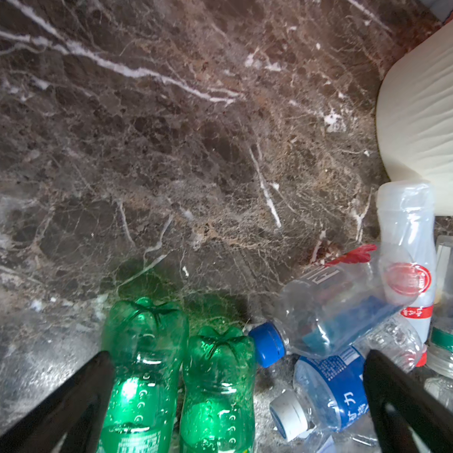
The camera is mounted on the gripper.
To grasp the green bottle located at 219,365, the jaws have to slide left.
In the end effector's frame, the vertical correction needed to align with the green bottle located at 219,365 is 8.9 cm down.
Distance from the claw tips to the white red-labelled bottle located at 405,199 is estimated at 26.4 cm.
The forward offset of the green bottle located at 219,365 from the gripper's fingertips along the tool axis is 6.1 cm.
